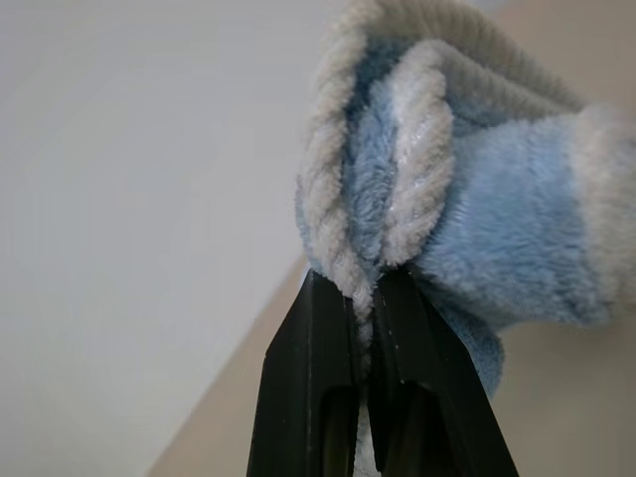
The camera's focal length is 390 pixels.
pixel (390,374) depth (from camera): 6.2 cm
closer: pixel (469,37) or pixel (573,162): Pixel (573,162)
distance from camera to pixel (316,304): 6.7 cm
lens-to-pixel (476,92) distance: 8.4 cm
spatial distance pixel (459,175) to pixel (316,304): 3.6 cm
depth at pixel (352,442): 6.3 cm
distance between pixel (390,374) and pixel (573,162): 4.6 cm
